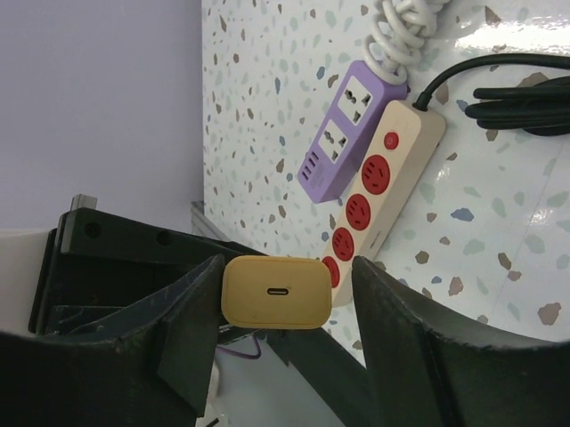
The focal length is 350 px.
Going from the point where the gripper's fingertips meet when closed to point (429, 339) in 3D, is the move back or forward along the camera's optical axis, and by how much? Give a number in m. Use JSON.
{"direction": "back", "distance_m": 0.086}

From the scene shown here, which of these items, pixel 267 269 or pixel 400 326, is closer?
pixel 400 326

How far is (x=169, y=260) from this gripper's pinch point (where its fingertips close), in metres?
0.064

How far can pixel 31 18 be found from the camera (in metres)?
0.528

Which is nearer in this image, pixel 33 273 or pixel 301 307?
pixel 301 307

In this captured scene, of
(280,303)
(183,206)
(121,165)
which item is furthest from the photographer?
(183,206)

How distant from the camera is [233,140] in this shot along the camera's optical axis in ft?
1.983

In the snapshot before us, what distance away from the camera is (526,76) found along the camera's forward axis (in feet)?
0.782

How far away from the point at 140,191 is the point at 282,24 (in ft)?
1.531

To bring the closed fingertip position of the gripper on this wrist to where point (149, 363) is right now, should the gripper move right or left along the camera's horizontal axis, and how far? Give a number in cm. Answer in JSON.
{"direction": "left", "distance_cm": 2.7}

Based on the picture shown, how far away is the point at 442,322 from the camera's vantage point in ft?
0.247

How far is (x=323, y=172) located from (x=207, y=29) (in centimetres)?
40.4

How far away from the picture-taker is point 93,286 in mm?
166

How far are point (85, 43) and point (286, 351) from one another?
0.615m

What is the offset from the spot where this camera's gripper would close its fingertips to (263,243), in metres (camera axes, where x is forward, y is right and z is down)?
(0.438, -0.047, 0.023)

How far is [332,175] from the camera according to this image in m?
0.370

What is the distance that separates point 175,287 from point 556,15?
0.277 metres

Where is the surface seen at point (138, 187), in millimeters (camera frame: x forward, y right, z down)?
(727, -320, -66)

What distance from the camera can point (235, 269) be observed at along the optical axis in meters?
0.136

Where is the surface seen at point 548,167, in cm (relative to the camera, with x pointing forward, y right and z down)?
(23.9, 17.7, -3.5)

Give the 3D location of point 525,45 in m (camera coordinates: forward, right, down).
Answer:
(0.236, 0.159, -0.118)

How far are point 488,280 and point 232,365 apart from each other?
64.0cm

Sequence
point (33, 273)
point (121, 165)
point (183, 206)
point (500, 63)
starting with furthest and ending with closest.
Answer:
point (183, 206) > point (121, 165) > point (500, 63) > point (33, 273)

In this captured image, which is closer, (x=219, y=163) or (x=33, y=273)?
(x=33, y=273)

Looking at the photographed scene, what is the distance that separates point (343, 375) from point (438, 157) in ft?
1.036

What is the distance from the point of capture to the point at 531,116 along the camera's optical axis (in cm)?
20.3

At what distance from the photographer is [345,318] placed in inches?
17.64
